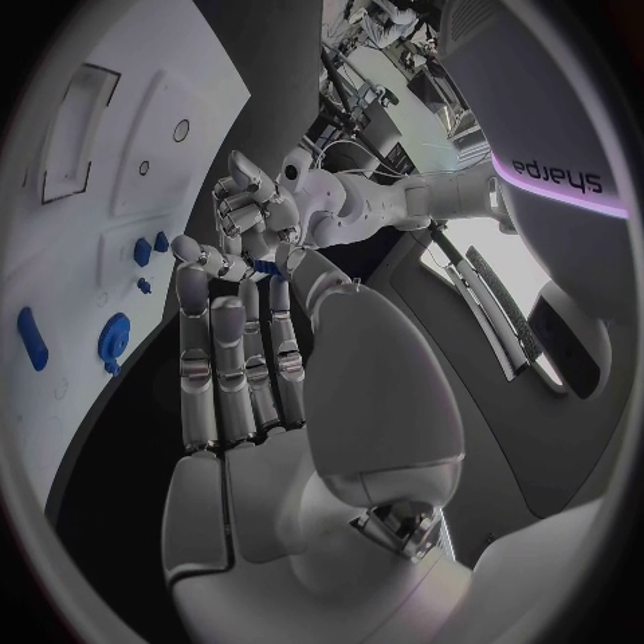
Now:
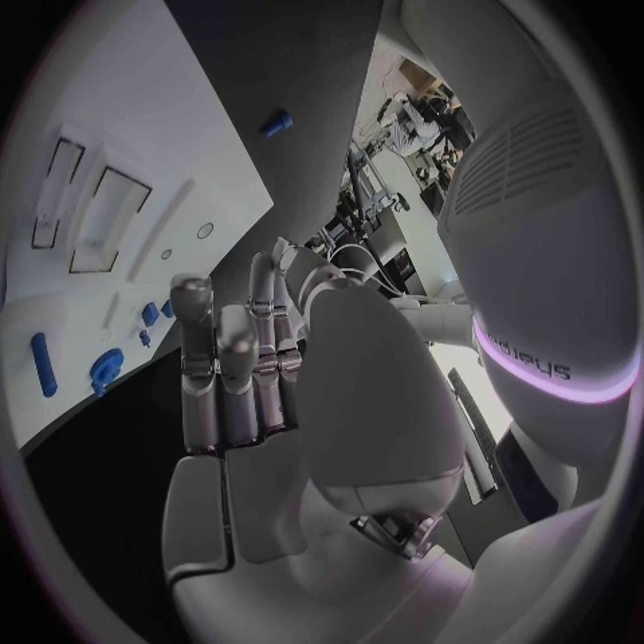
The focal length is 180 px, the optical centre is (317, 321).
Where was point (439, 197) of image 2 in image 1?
[429, 86]
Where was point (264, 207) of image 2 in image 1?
[242, 100]
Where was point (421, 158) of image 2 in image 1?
[403, 48]
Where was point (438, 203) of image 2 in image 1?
[428, 91]
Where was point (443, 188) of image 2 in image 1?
[433, 74]
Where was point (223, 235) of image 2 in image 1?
[203, 137]
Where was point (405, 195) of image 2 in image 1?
[391, 88]
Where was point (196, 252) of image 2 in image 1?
[177, 163]
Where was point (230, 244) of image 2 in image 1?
[212, 151]
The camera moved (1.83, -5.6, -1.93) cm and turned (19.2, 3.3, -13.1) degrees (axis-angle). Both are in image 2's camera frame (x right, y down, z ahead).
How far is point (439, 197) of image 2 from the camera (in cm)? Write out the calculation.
In image 1: (429, 86)
Lens distortion: too large to triangulate
Depth ≈ 212.9 cm
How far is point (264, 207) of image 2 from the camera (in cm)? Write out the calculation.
In image 1: (242, 100)
Lens distortion: too large to triangulate
Depth ≈ 25.8 cm
